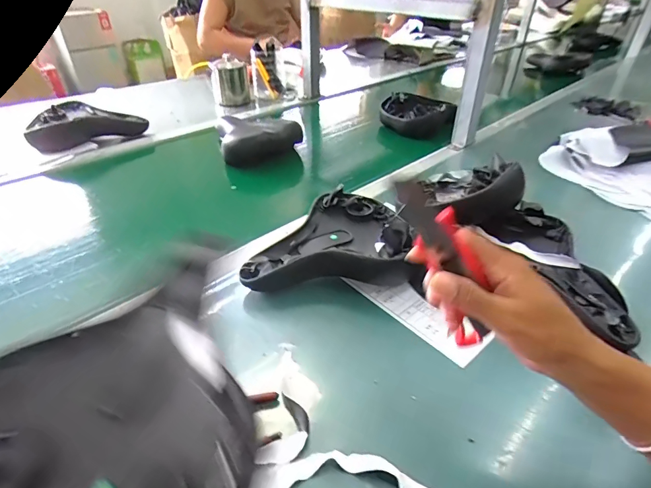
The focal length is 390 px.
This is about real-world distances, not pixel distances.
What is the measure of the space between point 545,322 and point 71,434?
1.001 feet

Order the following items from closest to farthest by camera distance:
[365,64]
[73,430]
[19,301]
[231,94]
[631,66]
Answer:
1. [73,430]
2. [19,301]
3. [231,94]
4. [365,64]
5. [631,66]

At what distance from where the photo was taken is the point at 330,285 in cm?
53.2

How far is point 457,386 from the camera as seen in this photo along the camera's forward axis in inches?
17.29

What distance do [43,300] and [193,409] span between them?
0.41m

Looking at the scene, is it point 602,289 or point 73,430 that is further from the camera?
point 602,289

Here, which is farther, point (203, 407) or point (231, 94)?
point (231, 94)

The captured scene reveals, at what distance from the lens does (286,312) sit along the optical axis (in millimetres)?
501

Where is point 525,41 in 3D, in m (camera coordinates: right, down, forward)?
(1.150, -1.169, 2.242)

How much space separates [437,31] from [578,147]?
1343mm

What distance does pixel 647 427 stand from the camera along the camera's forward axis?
0.875ft

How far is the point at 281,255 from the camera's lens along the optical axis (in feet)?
1.72

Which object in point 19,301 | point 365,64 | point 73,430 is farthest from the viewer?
point 365,64

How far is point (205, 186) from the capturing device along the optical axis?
3.560 ft

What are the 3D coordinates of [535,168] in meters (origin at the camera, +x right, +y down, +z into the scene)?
(0.448, -0.161, 0.829)

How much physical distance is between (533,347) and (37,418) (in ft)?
1.03

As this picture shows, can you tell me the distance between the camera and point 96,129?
2.970 ft

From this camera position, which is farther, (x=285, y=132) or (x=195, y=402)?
(x=285, y=132)

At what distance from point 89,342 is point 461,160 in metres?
0.86

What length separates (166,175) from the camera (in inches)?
41.03

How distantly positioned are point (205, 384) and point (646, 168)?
936mm

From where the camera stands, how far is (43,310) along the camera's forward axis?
1.660 ft

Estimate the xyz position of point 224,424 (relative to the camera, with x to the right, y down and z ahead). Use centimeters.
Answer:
(-5.8, 10.3, 22.3)
